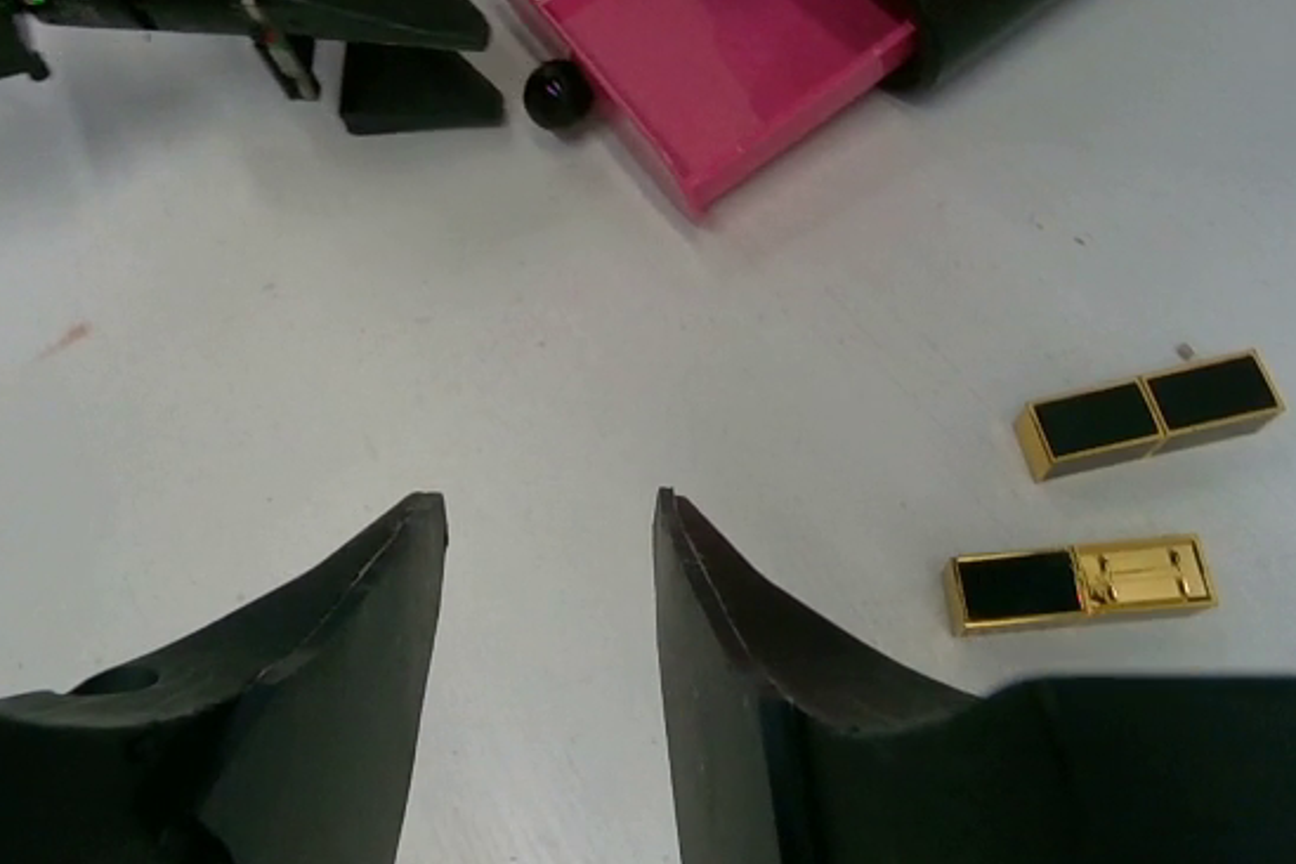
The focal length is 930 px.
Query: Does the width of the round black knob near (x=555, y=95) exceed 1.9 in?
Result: no
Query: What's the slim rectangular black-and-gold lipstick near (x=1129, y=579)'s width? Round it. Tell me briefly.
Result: About 1 in.
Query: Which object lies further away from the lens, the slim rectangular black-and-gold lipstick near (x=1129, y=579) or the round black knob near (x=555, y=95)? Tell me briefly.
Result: My answer is the round black knob.
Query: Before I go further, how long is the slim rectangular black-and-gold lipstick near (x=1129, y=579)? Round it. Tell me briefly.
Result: 3 in end to end.
